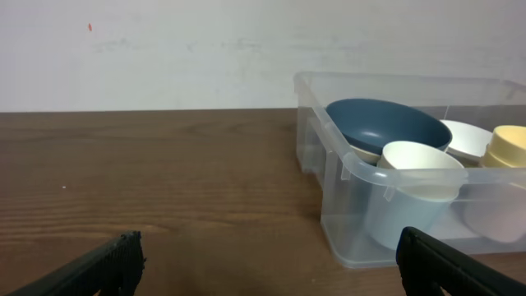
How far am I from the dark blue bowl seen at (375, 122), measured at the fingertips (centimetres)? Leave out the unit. 39.7
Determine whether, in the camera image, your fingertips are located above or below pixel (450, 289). above
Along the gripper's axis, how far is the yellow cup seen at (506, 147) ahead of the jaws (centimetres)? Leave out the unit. 17.3
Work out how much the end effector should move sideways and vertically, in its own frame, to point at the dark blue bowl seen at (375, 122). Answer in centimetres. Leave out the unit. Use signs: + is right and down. [18.2, 8.4]
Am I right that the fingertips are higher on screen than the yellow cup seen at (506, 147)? no
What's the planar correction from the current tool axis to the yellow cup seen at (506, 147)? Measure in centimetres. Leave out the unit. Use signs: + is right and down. [24.8, 4.6]
